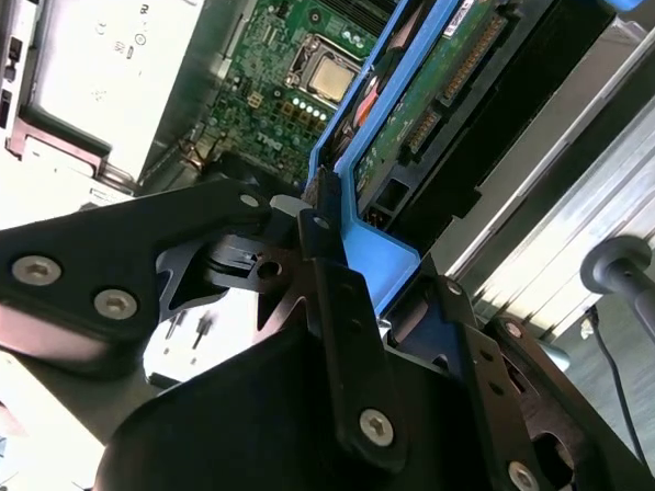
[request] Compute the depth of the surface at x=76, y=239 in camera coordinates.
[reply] 7.4 cm
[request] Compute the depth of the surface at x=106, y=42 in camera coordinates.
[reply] 26.2 cm
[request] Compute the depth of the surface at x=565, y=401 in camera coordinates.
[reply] 9.7 cm
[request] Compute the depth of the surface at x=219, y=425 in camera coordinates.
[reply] 6.1 cm
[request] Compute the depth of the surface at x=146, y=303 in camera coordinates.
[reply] 7.0 cm
